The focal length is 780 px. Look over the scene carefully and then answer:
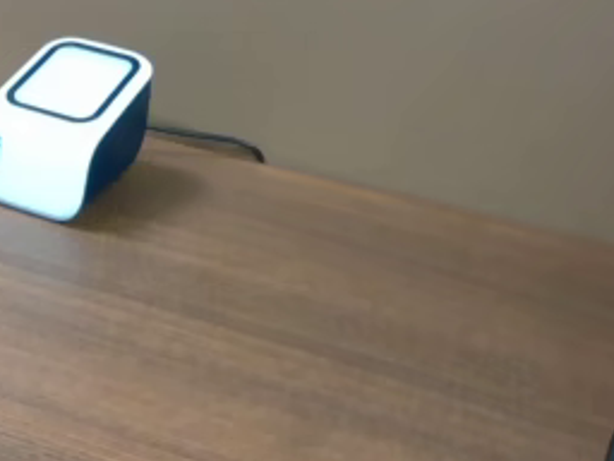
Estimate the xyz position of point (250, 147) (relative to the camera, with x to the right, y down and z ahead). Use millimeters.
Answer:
(-48, -70, 655)

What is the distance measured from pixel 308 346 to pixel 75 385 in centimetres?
13.2

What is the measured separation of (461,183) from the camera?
63.8 centimetres

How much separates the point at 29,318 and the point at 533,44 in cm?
39.9

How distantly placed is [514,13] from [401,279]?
0.212 meters

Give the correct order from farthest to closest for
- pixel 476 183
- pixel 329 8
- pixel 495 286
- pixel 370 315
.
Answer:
pixel 476 183 > pixel 329 8 > pixel 495 286 > pixel 370 315

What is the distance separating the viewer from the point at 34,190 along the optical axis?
0.500 meters

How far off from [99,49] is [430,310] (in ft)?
0.984

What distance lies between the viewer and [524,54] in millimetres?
582

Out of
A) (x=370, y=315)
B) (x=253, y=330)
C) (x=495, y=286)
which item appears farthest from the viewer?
(x=495, y=286)

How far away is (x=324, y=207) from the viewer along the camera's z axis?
60.1cm

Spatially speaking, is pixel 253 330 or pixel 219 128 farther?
pixel 219 128

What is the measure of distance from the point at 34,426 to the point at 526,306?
1.058 ft

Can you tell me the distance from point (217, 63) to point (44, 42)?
154 millimetres

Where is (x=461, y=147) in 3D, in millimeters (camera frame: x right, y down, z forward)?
(120, -66, 624)

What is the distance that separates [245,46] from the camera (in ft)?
2.008

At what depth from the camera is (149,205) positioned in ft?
1.812

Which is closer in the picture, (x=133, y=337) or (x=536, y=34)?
(x=133, y=337)

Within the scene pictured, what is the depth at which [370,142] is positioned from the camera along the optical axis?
2.083ft

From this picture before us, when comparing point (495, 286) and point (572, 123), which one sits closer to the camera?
point (495, 286)

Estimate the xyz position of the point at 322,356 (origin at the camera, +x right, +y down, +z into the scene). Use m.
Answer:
(0.008, 0.069, 0.439)

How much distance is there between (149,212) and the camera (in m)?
0.542

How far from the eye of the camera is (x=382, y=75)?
1.989ft
